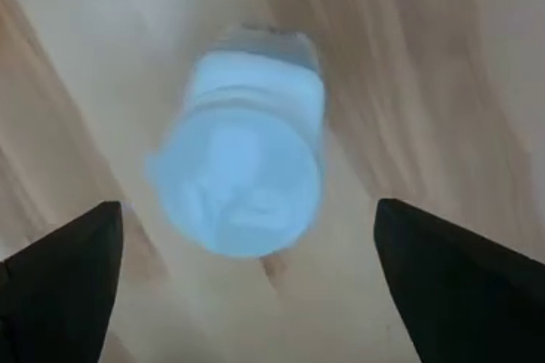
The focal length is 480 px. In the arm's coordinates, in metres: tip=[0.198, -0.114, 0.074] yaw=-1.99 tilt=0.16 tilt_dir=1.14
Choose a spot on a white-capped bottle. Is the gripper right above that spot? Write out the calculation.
White-capped bottle: at (236, 157)
Spot straight below the gripper: (249, 223)
Gap right in the picture: about -0.003 m
Gap up in the picture: about 0.017 m
Picture right, in the arm's axes = (cos(yaw), sin(yaw)) = (cos(-1.99), sin(-1.99)) = (-0.407, -0.913)
Picture up, in the arm's axes = (-sin(yaw), cos(yaw)) = (0.913, -0.407)
Move = gap right * picture right + gap up * picture up = -0.003 * (-0.407, -0.913) + 0.017 * (0.913, -0.407) = (0.017, -0.004) m
Target = tip + move = (0.198, -0.114) + (0.017, -0.004) = (0.215, -0.118) m
Distance to move = sqrt(0.017^2 + (-0.004)^2) = 0.017 m
Lined up (within 0.02 m)? 0.017 < 0.02, so yes
